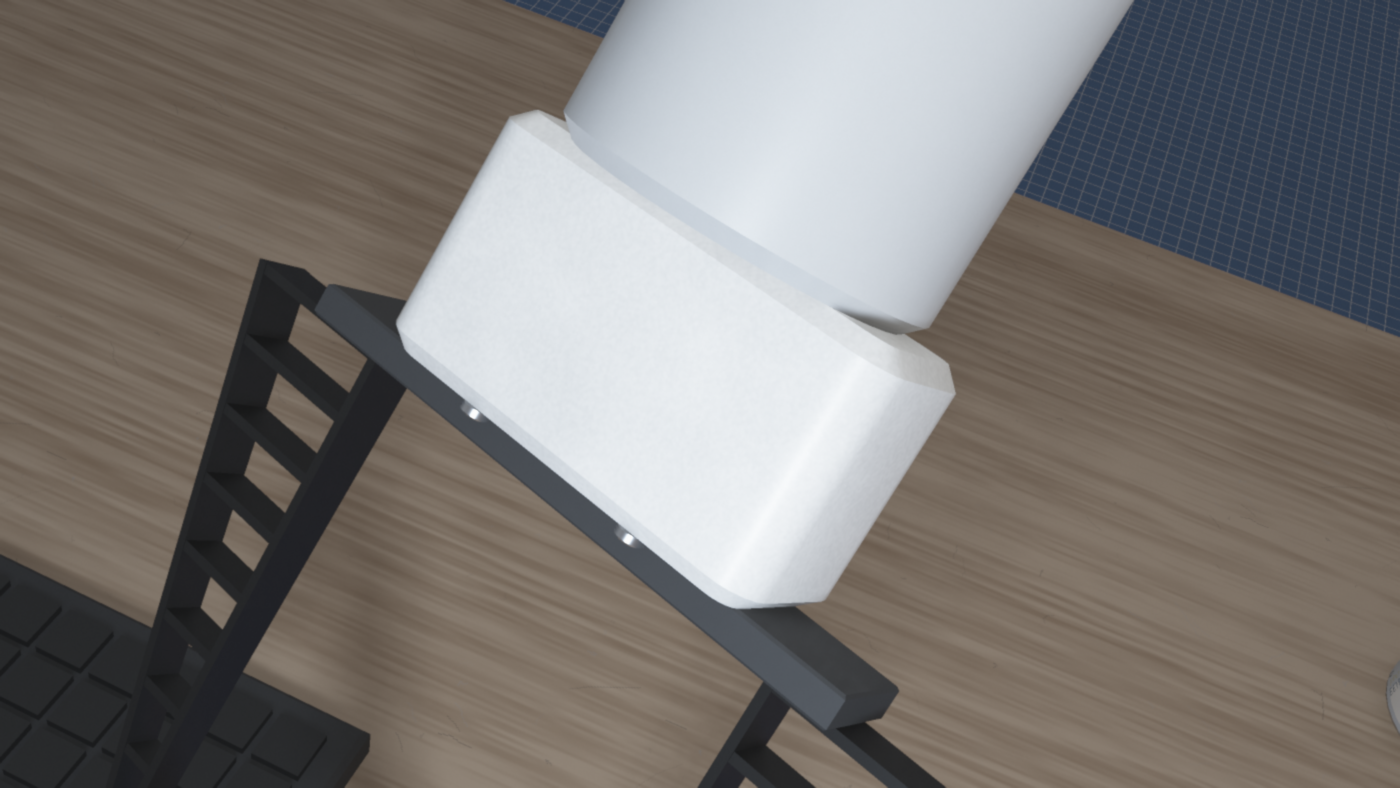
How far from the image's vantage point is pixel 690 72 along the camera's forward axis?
0.713ft

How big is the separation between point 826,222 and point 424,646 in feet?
1.175

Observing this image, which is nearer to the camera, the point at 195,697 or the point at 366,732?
the point at 195,697

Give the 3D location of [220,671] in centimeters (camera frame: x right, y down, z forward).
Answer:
(-8.4, 4.9, 28.7)

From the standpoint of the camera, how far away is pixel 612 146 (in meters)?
0.223

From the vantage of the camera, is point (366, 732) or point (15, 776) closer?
point (15, 776)

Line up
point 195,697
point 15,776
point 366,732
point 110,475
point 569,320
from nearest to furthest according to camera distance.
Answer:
1. point 569,320
2. point 195,697
3. point 15,776
4. point 366,732
5. point 110,475

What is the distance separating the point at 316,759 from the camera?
48.9 cm

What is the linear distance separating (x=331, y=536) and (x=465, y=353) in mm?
334

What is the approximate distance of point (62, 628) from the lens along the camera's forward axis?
1.646 ft

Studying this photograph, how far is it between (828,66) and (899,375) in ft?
0.139

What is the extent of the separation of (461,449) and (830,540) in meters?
0.384

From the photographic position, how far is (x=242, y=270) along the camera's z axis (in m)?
0.649

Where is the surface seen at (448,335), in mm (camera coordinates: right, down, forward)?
(-39, -9, 251)

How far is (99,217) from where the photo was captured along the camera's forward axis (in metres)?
0.655

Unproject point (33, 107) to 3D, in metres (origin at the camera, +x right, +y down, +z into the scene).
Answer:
(-0.284, -0.122, 0.695)

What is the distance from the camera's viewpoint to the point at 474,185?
25.3 cm

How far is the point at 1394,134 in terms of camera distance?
254.7cm

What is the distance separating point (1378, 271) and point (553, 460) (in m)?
2.268

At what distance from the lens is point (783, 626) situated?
235mm

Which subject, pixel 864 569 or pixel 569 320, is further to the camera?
pixel 864 569

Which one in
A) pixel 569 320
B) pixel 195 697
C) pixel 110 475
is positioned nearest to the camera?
pixel 569 320

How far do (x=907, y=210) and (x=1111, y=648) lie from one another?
410 mm
